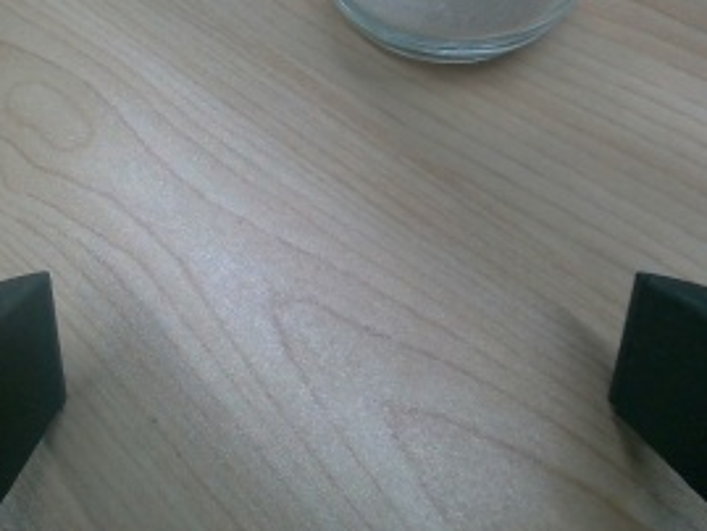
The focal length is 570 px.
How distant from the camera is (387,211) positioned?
12.3 cm

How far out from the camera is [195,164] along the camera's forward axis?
12.3 centimetres

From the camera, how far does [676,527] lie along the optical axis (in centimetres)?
10.3

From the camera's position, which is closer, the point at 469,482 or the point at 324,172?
the point at 469,482

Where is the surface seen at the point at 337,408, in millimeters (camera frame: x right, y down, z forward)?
(-3, 26, 104)

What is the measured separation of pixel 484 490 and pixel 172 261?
72mm

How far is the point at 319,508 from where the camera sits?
0.097 meters

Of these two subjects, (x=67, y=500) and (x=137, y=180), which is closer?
(x=67, y=500)

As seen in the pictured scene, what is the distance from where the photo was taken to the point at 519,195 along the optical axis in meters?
0.128

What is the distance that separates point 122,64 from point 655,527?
144 mm

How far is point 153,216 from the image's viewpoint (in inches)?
4.57

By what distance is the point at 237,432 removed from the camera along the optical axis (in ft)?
0.330

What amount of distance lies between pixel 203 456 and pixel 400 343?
1.64 inches

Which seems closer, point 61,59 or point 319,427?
point 319,427

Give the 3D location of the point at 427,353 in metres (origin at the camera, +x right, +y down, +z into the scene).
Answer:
(0.013, 0.017, 0.111)

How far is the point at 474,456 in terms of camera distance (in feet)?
0.341

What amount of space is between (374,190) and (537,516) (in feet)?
0.224

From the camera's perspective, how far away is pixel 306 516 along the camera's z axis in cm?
9.6

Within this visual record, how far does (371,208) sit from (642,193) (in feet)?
0.194

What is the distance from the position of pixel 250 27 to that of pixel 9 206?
7.3 cm

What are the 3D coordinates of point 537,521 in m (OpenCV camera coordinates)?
(0.030, 0.043, 0.101)
